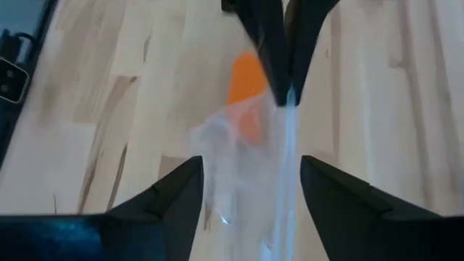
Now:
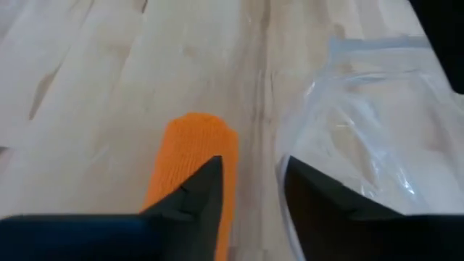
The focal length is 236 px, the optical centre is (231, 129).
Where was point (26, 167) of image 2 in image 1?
[148, 85]
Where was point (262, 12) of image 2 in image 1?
out of view
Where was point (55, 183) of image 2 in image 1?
[161, 91]
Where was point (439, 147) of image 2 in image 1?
[402, 64]
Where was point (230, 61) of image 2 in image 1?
hidden
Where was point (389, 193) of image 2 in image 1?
[351, 95]
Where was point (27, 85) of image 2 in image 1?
[139, 45]
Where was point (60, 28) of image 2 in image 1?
[147, 10]
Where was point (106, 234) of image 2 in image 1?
on the gripper
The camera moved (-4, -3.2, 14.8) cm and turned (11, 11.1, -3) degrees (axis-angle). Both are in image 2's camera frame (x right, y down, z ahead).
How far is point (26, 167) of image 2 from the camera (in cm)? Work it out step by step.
Same point in image 1: (148, 85)
Lens distortion: small
Corrected for the turn = (148, 85) rotated by (-11, -11.1, 3) degrees = (96, 123)
Disparity in x = 96 - 26 = 70 px
Pixels from centre = 96 - 231 = -135 px
Depth = (focal length * move right - pixels from centre * move ahead) / disparity = (236 * (-4) - (-135) * 14.8) / 70 = (-944 - (-1998)) / 70 = 1054 / 70 = 15.1 cm
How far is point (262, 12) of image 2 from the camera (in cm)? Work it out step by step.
Same point in image 1: out of view, so can't triangulate
Estimated depth ≈ 27.2 cm
